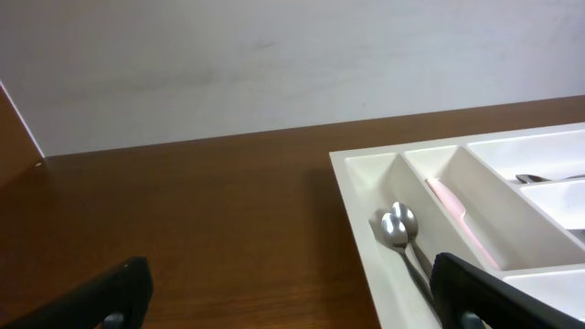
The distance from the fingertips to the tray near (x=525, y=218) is 28.9 cm.
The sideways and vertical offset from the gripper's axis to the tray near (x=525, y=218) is 22.1 cm to the right and 9.7 cm down.
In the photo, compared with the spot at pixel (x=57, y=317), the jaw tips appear higher.
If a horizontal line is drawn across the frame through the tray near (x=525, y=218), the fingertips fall below it.
